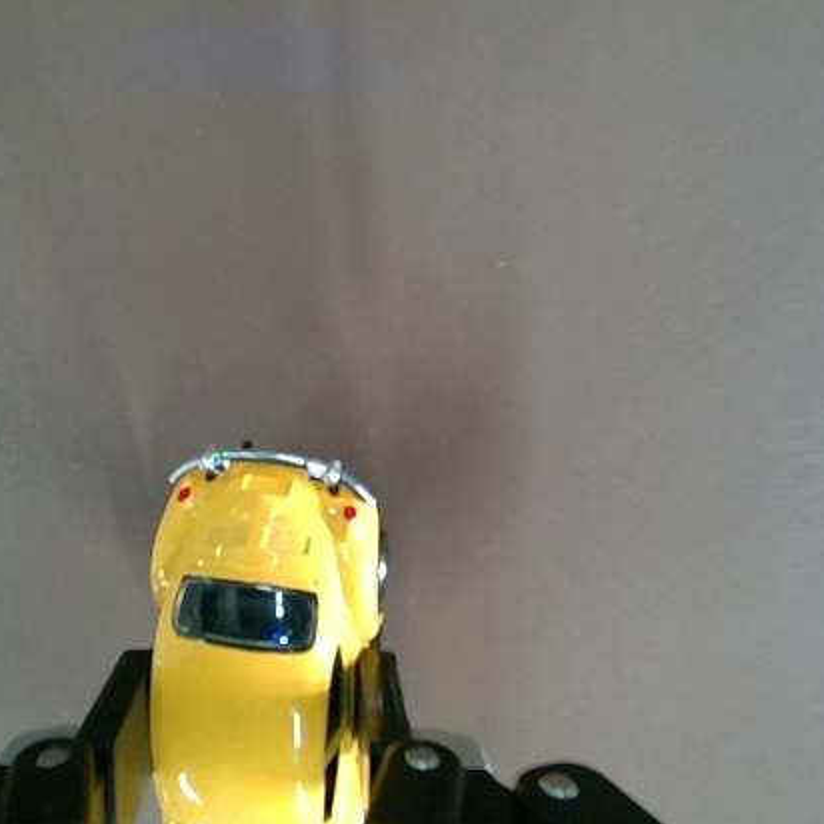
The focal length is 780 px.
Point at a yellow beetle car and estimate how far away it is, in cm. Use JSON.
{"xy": [271, 567], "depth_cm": 13.8}
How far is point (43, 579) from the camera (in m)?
0.205
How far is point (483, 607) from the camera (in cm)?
17.1
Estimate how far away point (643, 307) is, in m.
0.141
